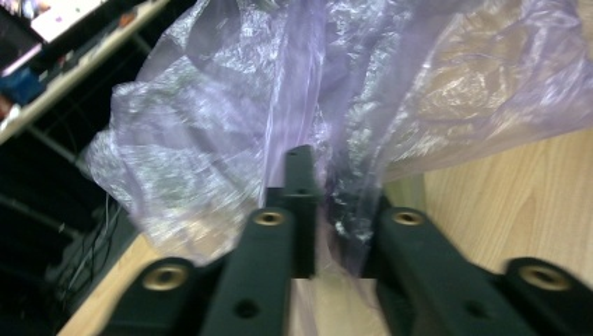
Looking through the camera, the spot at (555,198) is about 26 centimetres away.
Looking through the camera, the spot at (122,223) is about 174 centimetres away.
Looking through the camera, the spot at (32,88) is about 125 centimetres away.
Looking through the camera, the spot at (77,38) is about 162 centimetres away.
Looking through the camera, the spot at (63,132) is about 171 centimetres away.
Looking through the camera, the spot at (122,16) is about 161 centimetres away.
